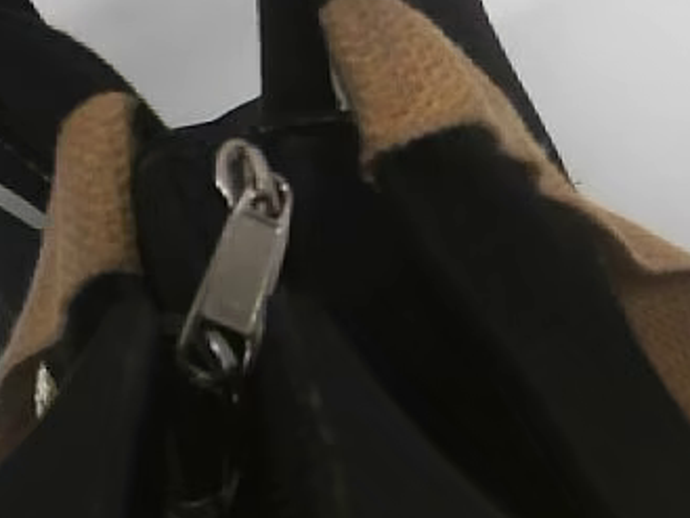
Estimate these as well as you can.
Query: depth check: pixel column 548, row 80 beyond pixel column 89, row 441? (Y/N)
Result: Y
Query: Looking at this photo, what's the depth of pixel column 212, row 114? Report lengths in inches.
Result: Close to 12.8 inches.
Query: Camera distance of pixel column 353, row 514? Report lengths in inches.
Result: That's 3.1 inches.
